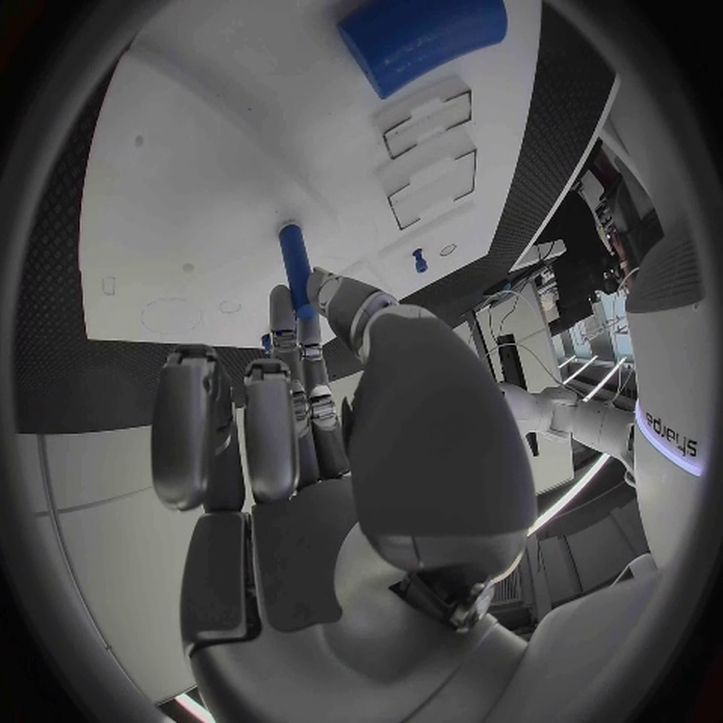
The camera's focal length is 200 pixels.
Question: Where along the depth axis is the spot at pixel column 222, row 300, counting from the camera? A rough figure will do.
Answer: ~17 centimeters

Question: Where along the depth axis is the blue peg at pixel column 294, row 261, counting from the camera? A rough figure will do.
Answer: ~12 centimeters

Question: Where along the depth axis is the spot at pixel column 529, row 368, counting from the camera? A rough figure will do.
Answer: ~110 centimeters

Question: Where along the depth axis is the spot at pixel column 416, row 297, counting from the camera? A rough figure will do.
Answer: ~38 centimeters

